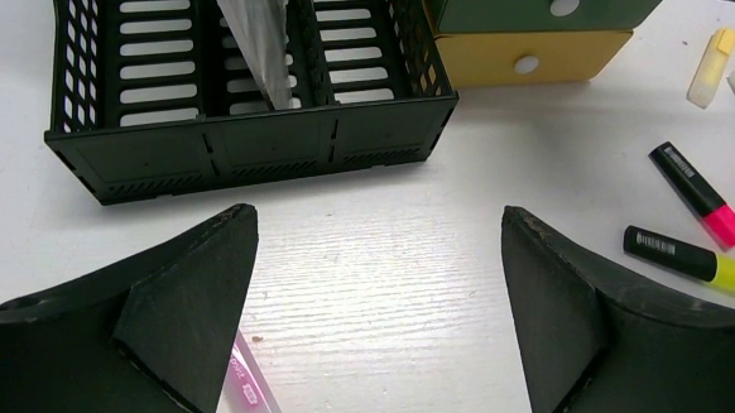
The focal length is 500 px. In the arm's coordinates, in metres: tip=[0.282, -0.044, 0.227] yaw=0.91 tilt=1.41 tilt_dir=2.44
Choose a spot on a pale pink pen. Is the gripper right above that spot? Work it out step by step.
Pale pink pen: pixel (248, 393)
Going straight down, the gripper lands at: (323, 342)
Error right in the picture ≈ -0.046 m
Error up in the picture ≈ -0.034 m
Picture right, in the arm's axes = (cos(yaw), sin(yaw)) = (cos(0.91), sin(0.91)) = (0.614, 0.790)
Picture up, in the arm's axes = (-sin(yaw), cos(yaw)) = (-0.790, 0.614)
Move = error right × picture right + error up × picture up = -0.046 × (0.614, 0.790) + (-0.034) × (-0.790, 0.614) = (-0.001, -0.057) m
Target = tip + move = (0.282, -0.044) + (-0.001, -0.057) = (0.281, -0.101) m
Distance to move = √((-0.001)² + (-0.057)²) = 0.057 m
Lined up (within 0.02 m)? 0.057 ≥ 0.02, so no
